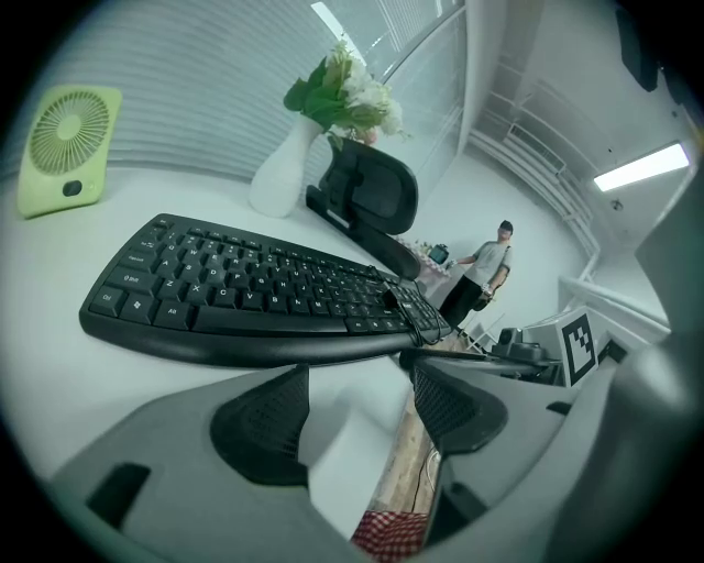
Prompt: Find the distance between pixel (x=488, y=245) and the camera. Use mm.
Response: 1622mm or so.

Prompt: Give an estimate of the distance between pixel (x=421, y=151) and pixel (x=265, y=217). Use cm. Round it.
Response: 138cm or so.

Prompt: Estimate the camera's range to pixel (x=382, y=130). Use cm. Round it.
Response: I'd estimate 23cm.

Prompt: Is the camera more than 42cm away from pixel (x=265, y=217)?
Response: No.

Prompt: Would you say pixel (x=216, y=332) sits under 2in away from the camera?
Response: No.

